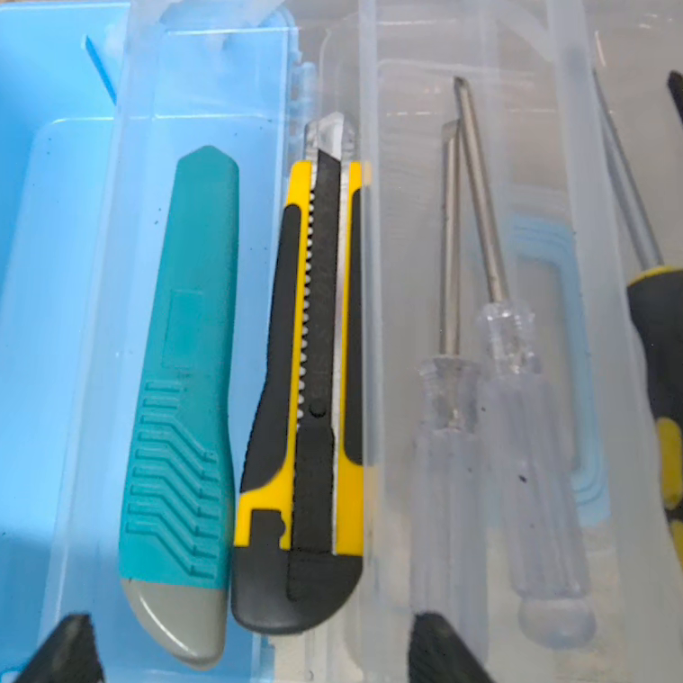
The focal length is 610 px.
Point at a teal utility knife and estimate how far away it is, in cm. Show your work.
Location: (180, 485)
Opposite edges: (167, 650), (202, 147)
Size in the image = sqrt((202 - 167)^2 + (650 - 147)^2) = 504 px
True size: about 15.6 cm
Depth = focal length * true size / size in the image = 610 * 15.6 / 504 = 18.9 cm
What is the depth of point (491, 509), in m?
0.140
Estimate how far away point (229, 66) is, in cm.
24.7
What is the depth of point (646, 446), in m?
0.137
